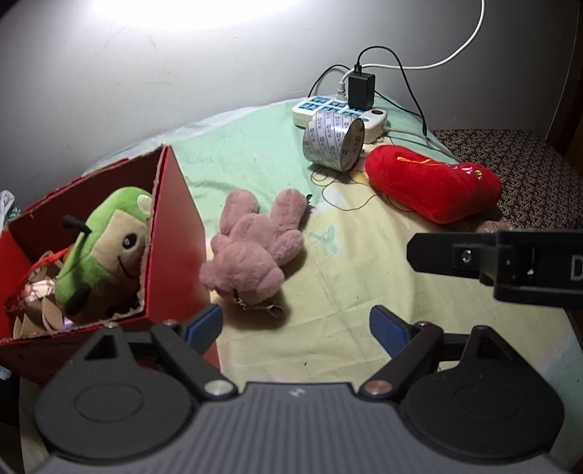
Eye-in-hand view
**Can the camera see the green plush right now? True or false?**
True

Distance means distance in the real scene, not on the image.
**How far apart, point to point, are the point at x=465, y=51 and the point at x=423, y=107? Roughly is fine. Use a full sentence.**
Measured point to point, the point at x=465, y=51 and the point at x=423, y=107 are 224 mm apart.

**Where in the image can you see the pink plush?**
x=255, y=251

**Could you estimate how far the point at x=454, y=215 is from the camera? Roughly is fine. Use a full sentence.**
From the lens, the point at x=454, y=215 is about 271 mm away.

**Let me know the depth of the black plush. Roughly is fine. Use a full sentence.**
I don't see a black plush.

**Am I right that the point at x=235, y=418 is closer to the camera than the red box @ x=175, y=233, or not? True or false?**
True

